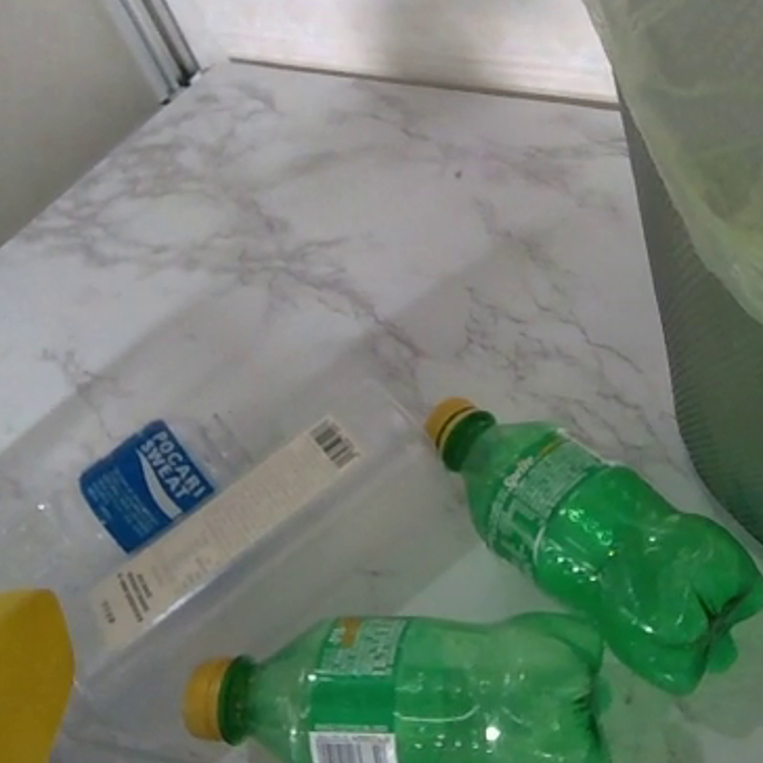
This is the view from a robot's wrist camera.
In a left-to-right scan of the image, is the blue label at column 145, row 485 met after or before the midpoint?
A) before B) after
=> A
Which half, top or bottom, does the yellow cap at column 206, row 680 occupy after the frame is given a three-quarter turn clockwise?
A) top B) bottom
=> B
For the quickest grab of the blue label at column 145, row 485, should the gripper parked at the right or left edge of the picture be used?
A) left B) right
=> A
If the photo were rotated 90 degrees clockwise, which would be further right: the blue label at column 145, row 485 or the yellow cap at column 206, row 680?
A) the yellow cap B) the blue label
=> B
